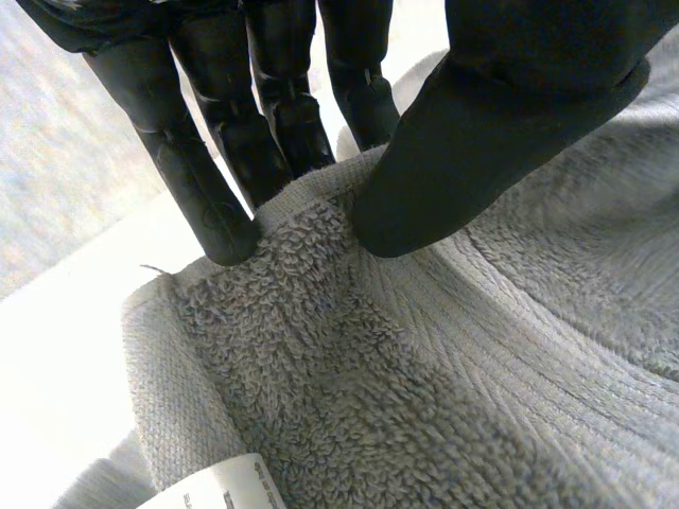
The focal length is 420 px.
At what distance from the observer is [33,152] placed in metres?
0.471

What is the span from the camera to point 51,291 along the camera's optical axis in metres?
0.455

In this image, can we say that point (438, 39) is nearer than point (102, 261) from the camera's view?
No

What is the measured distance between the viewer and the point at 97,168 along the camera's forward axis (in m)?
0.513

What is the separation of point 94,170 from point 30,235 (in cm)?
10.6

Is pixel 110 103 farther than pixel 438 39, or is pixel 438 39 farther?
pixel 438 39

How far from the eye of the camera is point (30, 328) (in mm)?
408

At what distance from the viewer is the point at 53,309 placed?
16.52 inches

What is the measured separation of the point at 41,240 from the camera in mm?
494

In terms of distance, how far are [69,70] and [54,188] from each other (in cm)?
13.7

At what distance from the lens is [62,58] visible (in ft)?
1.542

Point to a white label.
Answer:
(223, 490)

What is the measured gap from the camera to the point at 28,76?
17.91 inches

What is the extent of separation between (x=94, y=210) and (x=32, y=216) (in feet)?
0.214

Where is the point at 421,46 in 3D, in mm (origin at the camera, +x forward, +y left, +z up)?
(674, -132, 345)

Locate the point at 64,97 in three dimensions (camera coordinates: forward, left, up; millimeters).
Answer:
(479, 321, 187)

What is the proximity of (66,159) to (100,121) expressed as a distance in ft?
0.201
